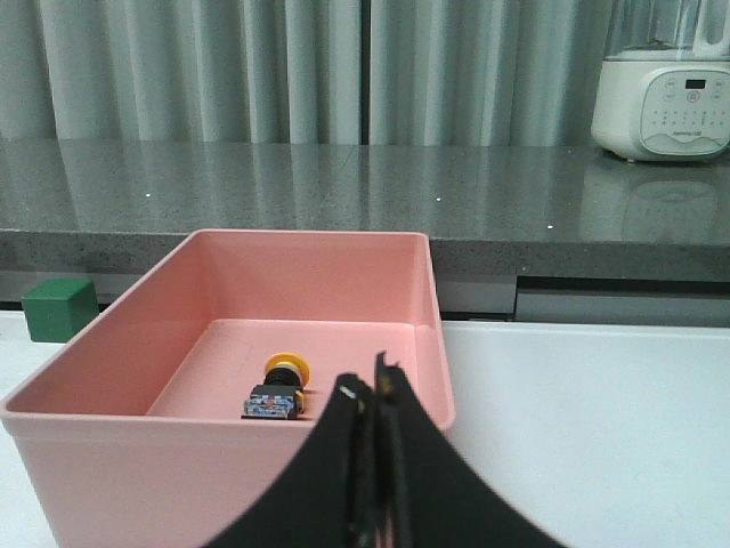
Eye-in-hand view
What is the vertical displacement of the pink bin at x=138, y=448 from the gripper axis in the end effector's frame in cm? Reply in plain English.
Shift 12.3 centimeters down to line up.
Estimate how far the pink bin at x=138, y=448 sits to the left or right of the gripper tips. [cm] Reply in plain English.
From here, 12.0 centimeters left.
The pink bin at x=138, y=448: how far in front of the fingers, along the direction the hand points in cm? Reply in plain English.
The pink bin at x=138, y=448: 14.2 centimeters.
